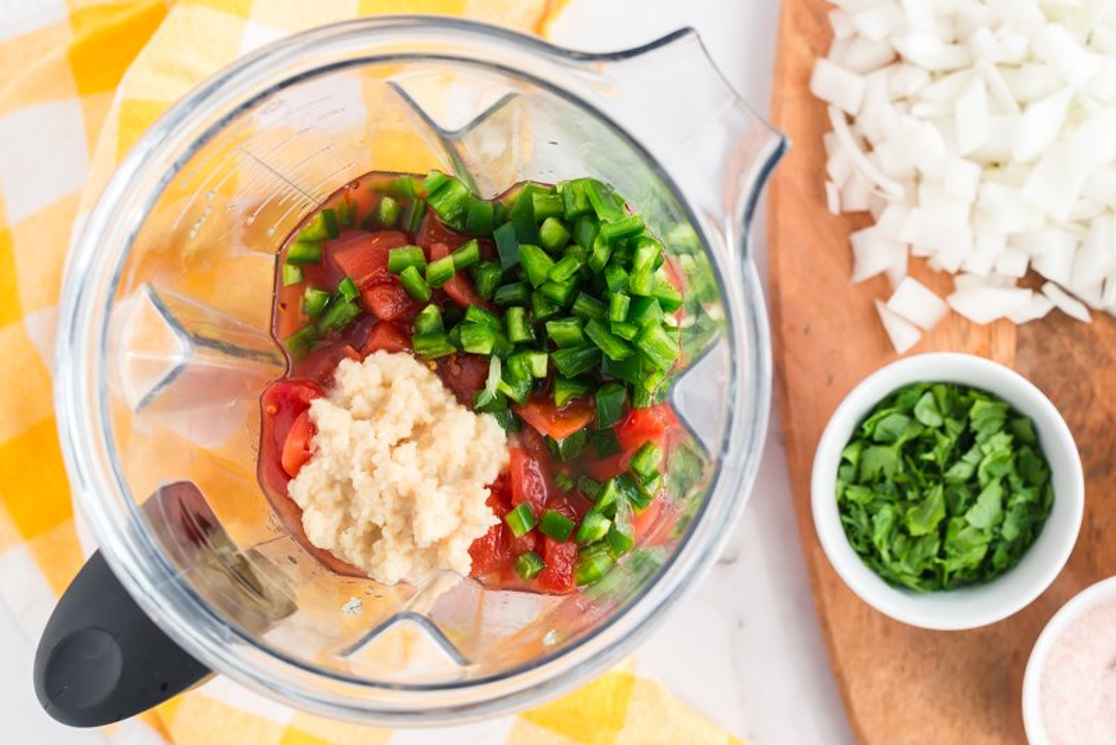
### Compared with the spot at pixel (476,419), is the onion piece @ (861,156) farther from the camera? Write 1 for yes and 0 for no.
1

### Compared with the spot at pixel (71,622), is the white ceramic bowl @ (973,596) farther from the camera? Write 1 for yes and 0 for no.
1

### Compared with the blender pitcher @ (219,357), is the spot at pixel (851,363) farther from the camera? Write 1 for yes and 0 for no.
1

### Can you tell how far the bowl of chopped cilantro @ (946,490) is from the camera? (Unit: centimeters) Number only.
50.8

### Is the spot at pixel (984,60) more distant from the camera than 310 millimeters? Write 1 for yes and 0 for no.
1

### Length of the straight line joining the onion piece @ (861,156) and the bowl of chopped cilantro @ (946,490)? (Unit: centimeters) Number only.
10.4

